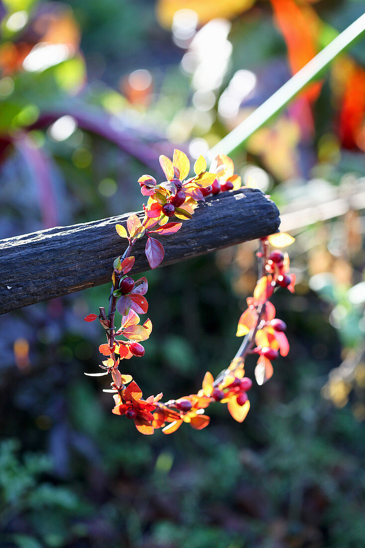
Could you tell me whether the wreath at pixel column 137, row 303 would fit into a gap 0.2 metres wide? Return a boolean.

True

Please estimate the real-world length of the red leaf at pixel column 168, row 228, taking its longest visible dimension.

0.021 metres

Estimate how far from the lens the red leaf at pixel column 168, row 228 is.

0.428 metres

